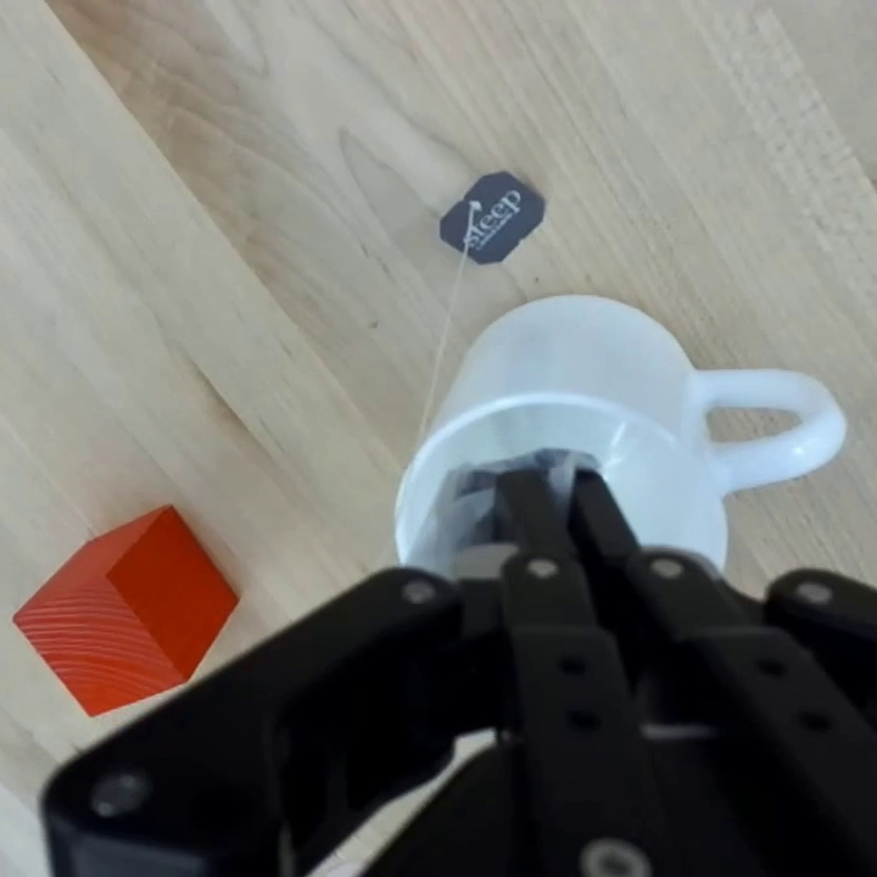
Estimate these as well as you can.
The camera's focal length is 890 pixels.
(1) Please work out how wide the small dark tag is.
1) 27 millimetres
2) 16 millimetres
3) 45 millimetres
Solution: 1
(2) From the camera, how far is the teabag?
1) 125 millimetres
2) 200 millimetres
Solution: 2
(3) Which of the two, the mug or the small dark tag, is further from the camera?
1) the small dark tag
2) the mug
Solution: 1
